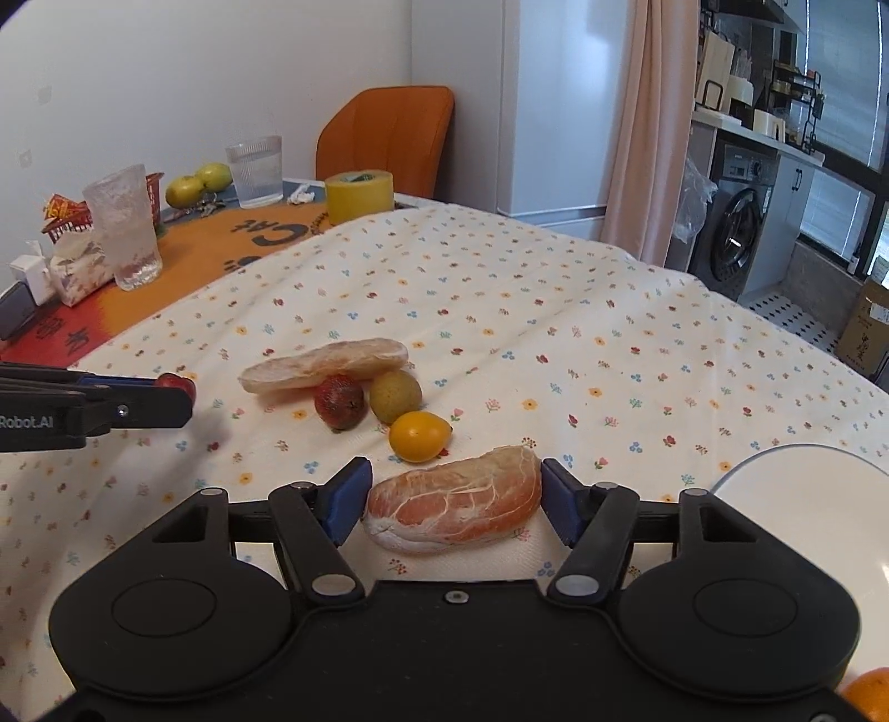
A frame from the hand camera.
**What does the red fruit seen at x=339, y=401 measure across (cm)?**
2.6 cm

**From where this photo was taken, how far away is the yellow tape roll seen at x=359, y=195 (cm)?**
41.8 cm

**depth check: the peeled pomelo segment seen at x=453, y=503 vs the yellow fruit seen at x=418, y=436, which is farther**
The yellow fruit

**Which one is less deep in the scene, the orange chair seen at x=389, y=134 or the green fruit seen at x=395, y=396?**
The green fruit

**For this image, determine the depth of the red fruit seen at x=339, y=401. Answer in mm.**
197 mm

